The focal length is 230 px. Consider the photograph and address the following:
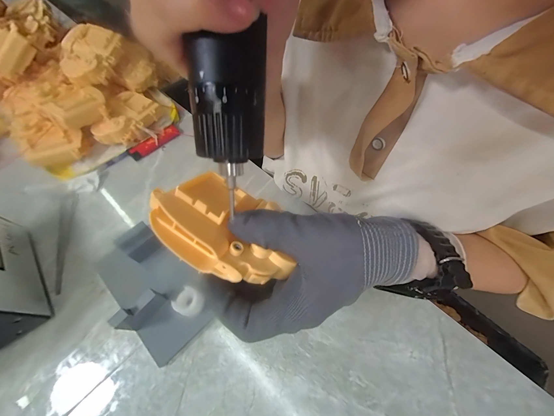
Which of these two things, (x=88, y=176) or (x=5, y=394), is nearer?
(x=5, y=394)

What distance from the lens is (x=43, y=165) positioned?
30.2cm

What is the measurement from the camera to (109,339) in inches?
9.28

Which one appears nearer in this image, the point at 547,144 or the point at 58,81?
the point at 547,144

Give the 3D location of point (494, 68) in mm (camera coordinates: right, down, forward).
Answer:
(102, -65, 109)

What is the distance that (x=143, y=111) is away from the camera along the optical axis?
346 millimetres

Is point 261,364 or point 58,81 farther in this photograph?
point 58,81

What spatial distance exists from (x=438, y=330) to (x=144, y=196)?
39.1 cm

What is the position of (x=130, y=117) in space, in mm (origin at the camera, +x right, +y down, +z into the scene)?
(-210, -130, 334)

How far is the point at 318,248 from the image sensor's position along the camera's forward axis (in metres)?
0.133

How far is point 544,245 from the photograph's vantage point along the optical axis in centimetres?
17.0

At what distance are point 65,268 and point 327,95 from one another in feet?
1.094

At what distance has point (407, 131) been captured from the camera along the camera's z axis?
167mm

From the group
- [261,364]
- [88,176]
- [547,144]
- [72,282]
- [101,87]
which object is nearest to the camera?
[547,144]

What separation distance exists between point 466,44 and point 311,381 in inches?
11.01

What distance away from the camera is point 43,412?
0.208 meters

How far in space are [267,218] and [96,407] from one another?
0.245 metres

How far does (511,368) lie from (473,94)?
0.930 ft

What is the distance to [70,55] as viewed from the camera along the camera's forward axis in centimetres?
32.5

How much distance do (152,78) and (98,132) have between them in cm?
13.0

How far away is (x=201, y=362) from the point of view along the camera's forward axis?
0.755ft

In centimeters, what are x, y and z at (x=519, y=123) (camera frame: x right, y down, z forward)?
(13.4, -4.7, 12.9)

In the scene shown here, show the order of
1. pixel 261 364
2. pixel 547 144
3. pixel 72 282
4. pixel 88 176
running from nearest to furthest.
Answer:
pixel 547 144 < pixel 261 364 < pixel 72 282 < pixel 88 176
